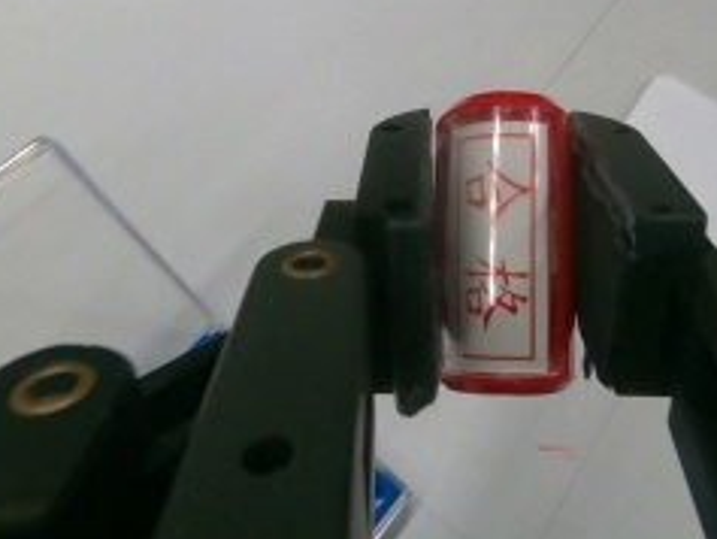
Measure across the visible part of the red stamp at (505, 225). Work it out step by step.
True span ≈ 4.7 cm
Edge pixels: (505, 92), (505, 392)
Span in the image = 392 − 92 = 300 px
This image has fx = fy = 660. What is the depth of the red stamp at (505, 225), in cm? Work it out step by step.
Distance = focal length × true span ÷ span in the image = 660 × 4.7 ÷ 300 = 10.3 cm
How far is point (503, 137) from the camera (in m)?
0.103
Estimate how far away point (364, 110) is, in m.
0.280
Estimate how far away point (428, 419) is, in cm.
22.3
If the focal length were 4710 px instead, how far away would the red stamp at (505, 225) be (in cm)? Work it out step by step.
Distance = focal length × true span ÷ span in the image = 4710 × 4.7 ÷ 300 = 73.8 cm
